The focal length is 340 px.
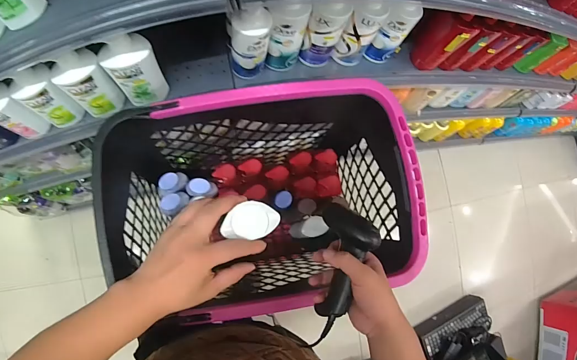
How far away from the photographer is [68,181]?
0.947 m

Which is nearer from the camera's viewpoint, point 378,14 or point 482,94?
point 378,14

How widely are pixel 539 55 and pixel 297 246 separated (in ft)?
2.986

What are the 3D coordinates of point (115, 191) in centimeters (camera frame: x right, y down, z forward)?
(-31.0, 1.6, 55.6)

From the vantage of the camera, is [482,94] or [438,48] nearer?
[438,48]

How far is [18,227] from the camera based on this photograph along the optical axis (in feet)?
4.356

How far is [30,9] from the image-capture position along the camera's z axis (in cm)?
29.0

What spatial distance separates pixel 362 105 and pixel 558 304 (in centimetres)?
194.9

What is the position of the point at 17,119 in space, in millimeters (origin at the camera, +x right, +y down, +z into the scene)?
(-512, -138, 498)

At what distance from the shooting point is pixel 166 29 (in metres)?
0.623

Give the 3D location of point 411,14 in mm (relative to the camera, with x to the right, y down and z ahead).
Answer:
(242, -321, 570)

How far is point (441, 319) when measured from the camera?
4.677 ft

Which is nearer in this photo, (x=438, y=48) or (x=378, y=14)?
(x=378, y=14)

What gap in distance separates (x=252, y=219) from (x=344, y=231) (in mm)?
139

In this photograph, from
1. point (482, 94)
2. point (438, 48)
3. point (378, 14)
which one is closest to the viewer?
point (378, 14)

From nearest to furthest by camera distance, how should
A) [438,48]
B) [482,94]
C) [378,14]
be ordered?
[378,14] → [438,48] → [482,94]

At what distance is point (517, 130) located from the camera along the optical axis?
1.424 metres

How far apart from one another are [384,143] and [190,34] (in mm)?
450

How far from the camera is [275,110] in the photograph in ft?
2.208

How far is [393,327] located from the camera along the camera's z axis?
0.389 m

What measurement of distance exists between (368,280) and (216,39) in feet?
1.794

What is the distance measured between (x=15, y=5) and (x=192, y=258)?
0.378 m

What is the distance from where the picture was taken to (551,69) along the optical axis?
0.798 meters
